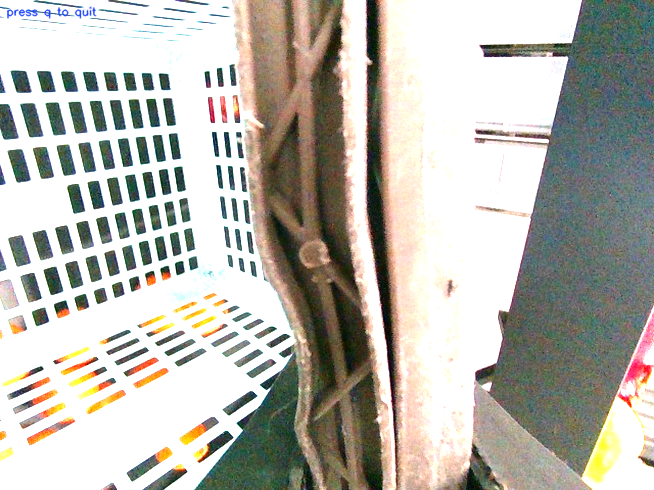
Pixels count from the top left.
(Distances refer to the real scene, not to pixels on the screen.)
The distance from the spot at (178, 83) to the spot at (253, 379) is 236 millimeters.
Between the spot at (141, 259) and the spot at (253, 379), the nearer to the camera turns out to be the spot at (253, 379).
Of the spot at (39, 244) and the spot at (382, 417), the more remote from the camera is the spot at (39, 244).
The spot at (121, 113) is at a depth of 301 millimeters.
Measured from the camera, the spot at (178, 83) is 323 millimeters away.
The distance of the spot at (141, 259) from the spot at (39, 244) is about 75 millimeters.
